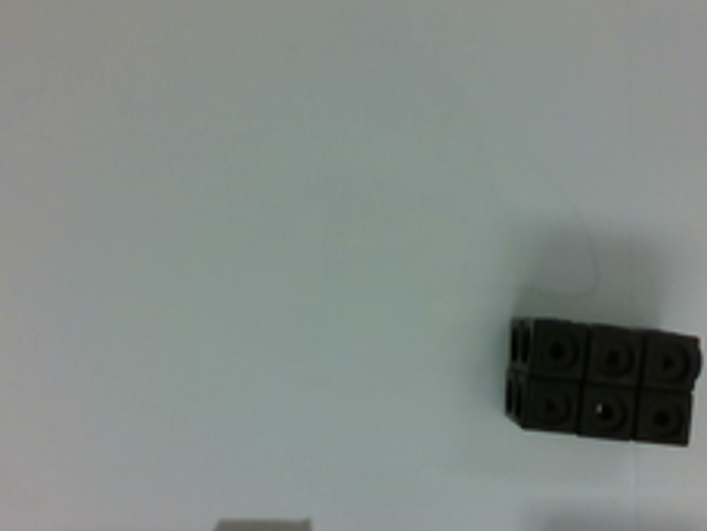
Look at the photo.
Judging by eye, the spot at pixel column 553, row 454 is 37 cm from the camera.
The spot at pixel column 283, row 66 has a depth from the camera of 37 cm.
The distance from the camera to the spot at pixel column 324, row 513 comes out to 37 cm.
